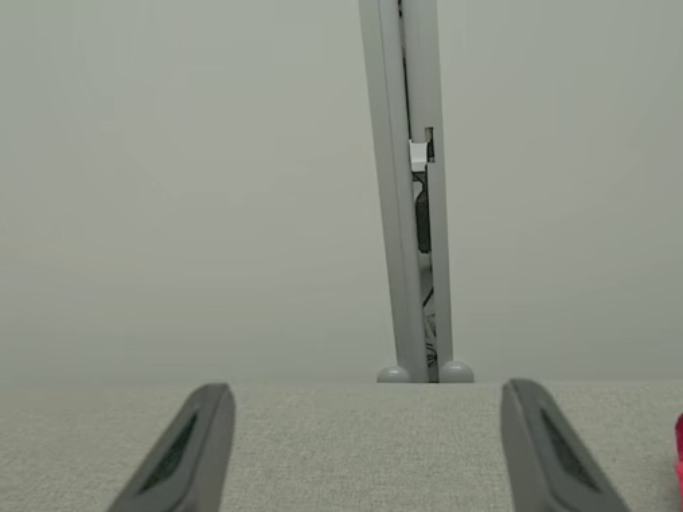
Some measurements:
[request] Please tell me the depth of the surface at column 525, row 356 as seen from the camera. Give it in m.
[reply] 0.729
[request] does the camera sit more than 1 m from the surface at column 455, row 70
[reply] no
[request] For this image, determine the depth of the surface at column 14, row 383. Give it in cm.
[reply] 84.5
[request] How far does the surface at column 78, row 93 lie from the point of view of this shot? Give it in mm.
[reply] 717
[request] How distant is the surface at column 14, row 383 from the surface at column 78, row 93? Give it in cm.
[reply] 38.3
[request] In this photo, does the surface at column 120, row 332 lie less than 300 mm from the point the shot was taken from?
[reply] no
